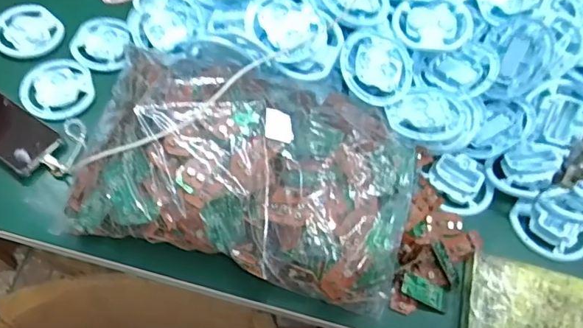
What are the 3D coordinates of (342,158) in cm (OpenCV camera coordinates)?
(5.8, -0.6, 58.7)

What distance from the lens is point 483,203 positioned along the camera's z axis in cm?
67.7

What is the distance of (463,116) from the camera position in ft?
2.174

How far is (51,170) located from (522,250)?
24.57 inches

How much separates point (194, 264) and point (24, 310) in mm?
310

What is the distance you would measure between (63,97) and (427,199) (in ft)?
1.703

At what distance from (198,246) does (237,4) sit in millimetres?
368

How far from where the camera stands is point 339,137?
58.9cm

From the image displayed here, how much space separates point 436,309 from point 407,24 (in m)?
0.400

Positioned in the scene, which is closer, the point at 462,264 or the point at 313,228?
the point at 313,228

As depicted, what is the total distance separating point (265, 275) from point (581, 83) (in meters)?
0.527

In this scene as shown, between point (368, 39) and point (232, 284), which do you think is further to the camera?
point (368, 39)

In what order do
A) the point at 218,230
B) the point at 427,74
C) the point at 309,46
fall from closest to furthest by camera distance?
the point at 218,230 → the point at 309,46 → the point at 427,74

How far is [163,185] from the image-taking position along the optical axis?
51.6 cm

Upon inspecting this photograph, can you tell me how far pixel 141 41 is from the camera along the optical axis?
69.5 cm

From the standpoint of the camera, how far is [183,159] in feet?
1.738

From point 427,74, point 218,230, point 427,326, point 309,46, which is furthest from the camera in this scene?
point 427,74

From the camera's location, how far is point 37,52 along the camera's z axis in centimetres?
70.0

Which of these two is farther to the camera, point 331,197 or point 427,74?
point 427,74

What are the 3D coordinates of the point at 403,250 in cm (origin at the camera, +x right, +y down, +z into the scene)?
(13.2, 10.6, 59.4)

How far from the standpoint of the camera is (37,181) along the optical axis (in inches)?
23.16

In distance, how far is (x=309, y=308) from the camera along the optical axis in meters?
0.571

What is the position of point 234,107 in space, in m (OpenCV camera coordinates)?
(-0.068, -0.065, 0.562)
